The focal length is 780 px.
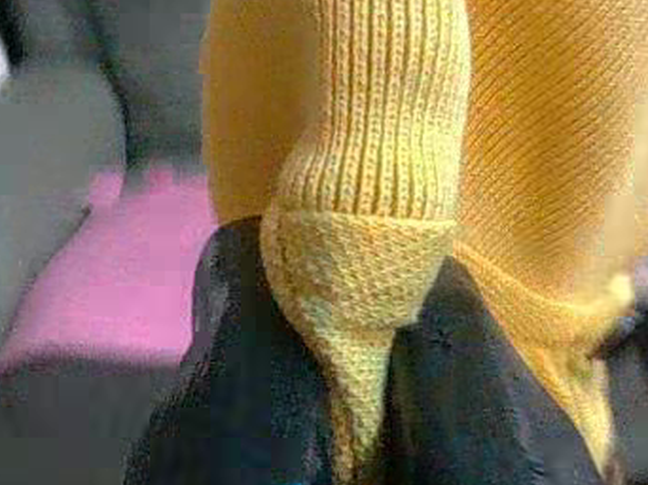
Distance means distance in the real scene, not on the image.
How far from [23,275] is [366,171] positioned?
2.826 ft

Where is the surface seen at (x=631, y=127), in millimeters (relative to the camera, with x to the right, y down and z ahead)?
(41, -15, 105)

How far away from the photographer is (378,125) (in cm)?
6.6

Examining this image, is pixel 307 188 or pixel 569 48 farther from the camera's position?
pixel 569 48

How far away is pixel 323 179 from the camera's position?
6.5 centimetres

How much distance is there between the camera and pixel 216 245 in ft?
0.256

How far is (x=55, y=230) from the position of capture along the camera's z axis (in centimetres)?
94.0

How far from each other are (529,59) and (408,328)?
5.6 cm

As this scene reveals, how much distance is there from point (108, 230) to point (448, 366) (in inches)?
36.19

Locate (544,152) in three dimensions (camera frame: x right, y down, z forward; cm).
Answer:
(3.1, -1.3, 10.9)

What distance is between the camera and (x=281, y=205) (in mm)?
68

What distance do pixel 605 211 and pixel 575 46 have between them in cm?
2.3

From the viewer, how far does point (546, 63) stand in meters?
0.107

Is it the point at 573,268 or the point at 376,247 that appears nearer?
the point at 376,247

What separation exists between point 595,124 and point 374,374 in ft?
0.179

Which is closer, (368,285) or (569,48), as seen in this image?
(368,285)

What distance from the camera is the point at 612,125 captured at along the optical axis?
0.103 metres

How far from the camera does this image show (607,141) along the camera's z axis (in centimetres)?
10.4

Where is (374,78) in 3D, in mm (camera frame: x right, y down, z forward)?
(4, -14, 67)

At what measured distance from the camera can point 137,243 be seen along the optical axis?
88.5cm
